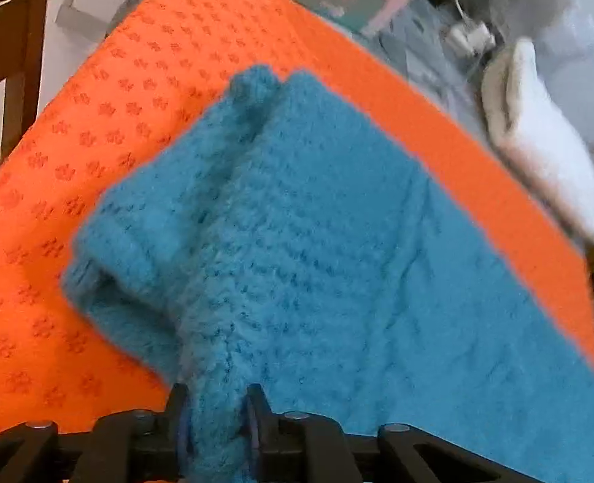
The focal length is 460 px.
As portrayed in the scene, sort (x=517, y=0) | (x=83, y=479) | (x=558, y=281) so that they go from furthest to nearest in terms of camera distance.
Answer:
1. (x=517, y=0)
2. (x=558, y=281)
3. (x=83, y=479)

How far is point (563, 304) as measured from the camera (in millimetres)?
601

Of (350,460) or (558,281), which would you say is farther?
(558,281)

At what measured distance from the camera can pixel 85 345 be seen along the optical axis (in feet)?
0.65

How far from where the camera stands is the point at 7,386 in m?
0.17

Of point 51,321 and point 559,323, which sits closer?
point 51,321

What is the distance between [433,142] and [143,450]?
0.51m

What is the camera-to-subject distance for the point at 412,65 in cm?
62.2

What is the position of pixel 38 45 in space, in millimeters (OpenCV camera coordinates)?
(-300, -249, 462)

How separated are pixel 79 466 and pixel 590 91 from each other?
160.1cm

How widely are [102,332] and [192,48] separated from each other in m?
0.25

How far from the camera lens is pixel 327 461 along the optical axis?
0.08 meters

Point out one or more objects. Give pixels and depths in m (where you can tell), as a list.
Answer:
- orange mat (10, 286): 0.188 m
- white folded cloth (543, 145): 0.650 m
- blue knitted sweater (316, 237)

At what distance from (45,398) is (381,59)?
0.54 metres

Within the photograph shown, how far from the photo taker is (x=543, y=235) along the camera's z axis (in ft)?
2.14

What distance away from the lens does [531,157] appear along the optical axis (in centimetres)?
64.6

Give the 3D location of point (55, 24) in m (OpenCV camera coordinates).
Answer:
(-0.751, -0.739, 1.247)

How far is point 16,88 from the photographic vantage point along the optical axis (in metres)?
0.49
